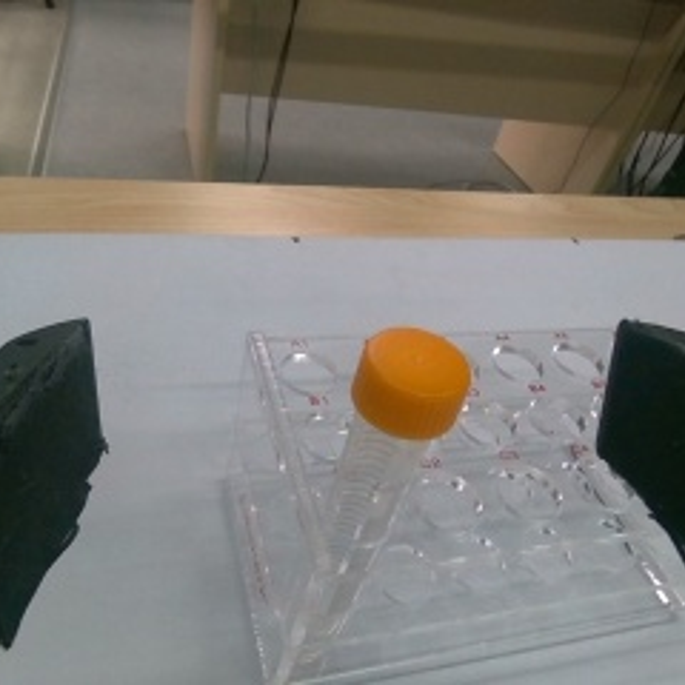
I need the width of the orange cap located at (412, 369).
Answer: 2.0 cm
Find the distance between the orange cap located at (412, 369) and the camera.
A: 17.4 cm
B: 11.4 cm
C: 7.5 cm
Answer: B
